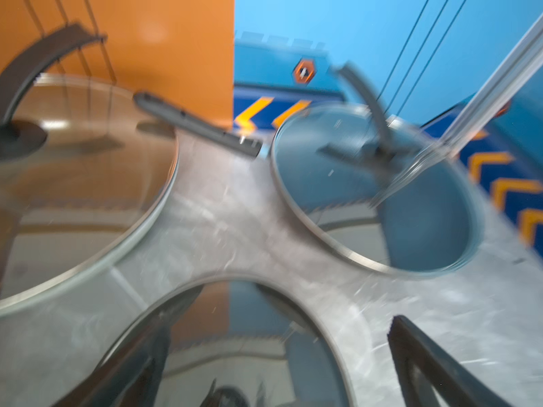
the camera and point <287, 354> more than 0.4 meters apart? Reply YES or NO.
NO
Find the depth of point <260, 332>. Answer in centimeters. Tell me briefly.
Point <260, 332> is at a depth of 26.4 centimeters.
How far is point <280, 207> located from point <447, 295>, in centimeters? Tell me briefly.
Point <447, 295> lies at a distance from point <280, 207> of about 27.9 centimeters.
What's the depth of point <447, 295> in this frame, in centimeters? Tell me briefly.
The depth of point <447, 295> is 32.8 centimeters.
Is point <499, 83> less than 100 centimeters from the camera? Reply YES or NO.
YES
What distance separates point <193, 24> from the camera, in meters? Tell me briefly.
Point <193, 24> is at a depth of 0.358 meters.
